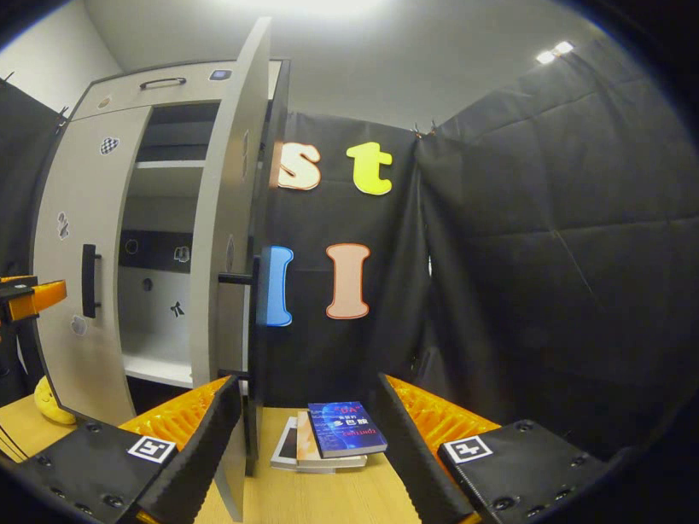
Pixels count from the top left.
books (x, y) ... <334, 438>
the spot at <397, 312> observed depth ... 106.6 centimeters
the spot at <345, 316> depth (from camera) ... 103.8 centimeters
